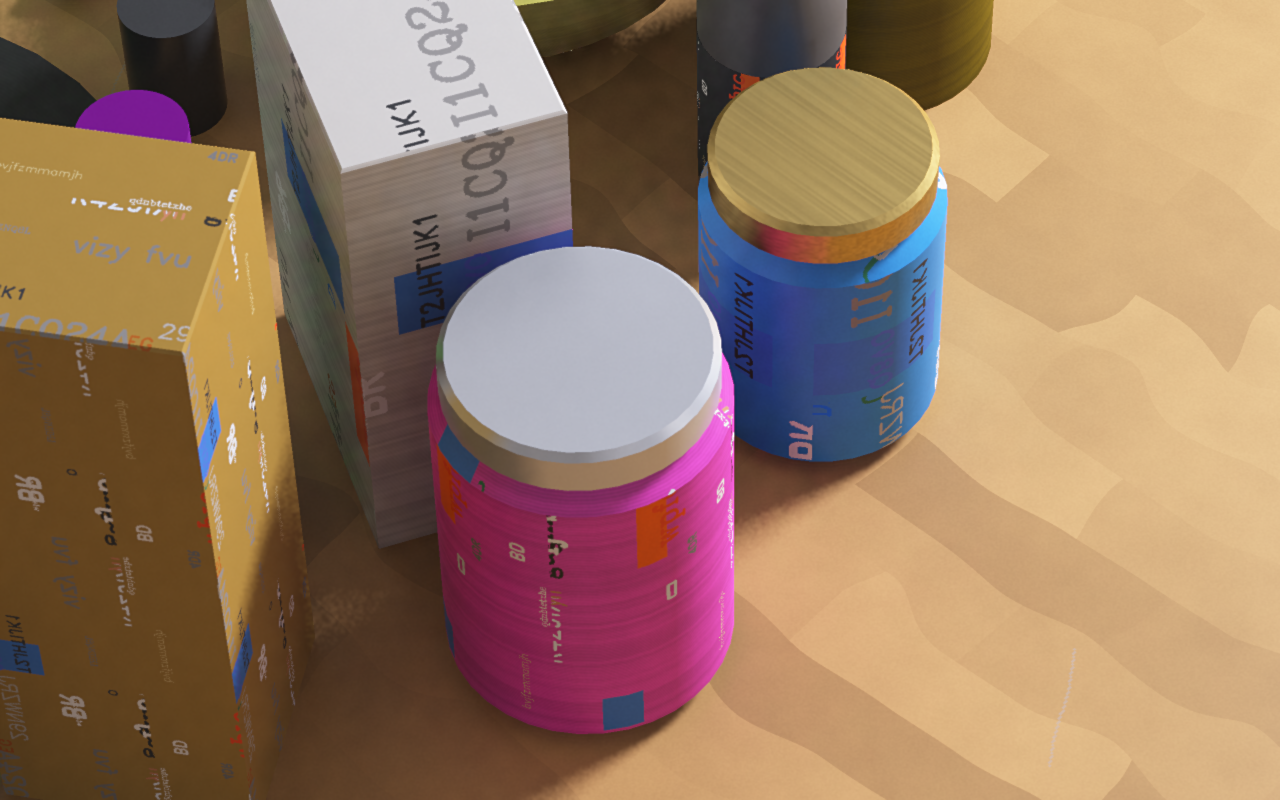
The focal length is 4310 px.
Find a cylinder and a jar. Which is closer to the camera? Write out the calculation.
Cylinder: at (176, 55), depth: about 130.5 cm
Jar: at (824, 260), depth: about 117.6 cm
Depths: 117.6 < 130.5
Closer to the camera: jar
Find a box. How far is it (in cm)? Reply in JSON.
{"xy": [399, 205], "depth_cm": 112.3}
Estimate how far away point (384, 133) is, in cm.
111.5
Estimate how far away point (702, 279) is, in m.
1.216
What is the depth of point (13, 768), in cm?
116.3
